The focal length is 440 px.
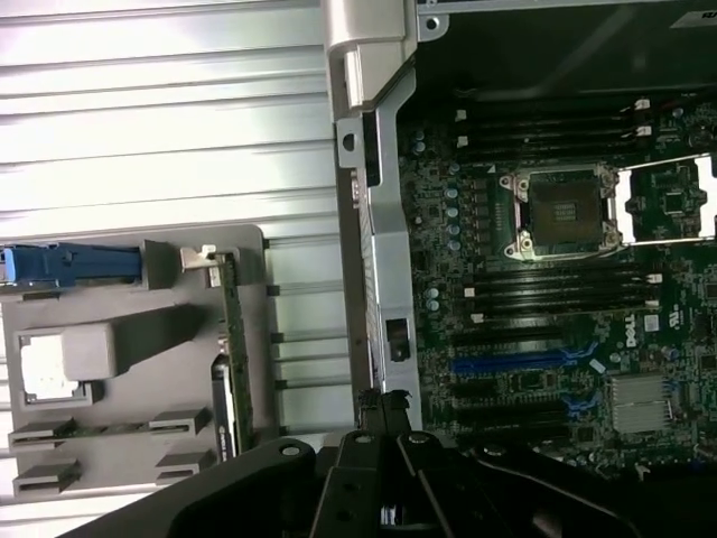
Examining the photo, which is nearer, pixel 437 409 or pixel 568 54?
pixel 568 54

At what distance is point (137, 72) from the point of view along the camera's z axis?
36.6 cm

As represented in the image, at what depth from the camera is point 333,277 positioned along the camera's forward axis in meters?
0.371

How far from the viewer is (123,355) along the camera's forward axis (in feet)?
0.764

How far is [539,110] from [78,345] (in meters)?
0.356

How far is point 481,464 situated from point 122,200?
366mm

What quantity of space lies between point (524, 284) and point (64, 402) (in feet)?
1.252

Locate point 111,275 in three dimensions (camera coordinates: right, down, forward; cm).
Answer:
(-16.1, 0.0, 28.7)

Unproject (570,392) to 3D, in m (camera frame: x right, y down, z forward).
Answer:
(0.174, 0.096, 0.357)

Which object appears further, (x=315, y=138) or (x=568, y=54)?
(x=315, y=138)

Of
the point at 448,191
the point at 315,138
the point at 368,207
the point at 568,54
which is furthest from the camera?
the point at 315,138

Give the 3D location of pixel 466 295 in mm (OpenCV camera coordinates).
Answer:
(83, 16, 335)

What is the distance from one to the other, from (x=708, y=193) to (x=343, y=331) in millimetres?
287

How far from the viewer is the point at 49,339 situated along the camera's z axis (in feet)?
1.138

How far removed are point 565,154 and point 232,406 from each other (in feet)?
1.034

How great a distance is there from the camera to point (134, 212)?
36.9 centimetres

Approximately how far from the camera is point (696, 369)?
1.177ft

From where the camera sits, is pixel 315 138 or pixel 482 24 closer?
pixel 482 24

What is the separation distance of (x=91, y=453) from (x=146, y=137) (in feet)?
0.879

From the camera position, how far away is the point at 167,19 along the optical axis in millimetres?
365

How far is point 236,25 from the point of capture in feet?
1.198

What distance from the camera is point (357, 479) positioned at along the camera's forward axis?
8.6 cm

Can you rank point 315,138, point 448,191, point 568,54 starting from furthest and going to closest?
1. point 315,138
2. point 448,191
3. point 568,54
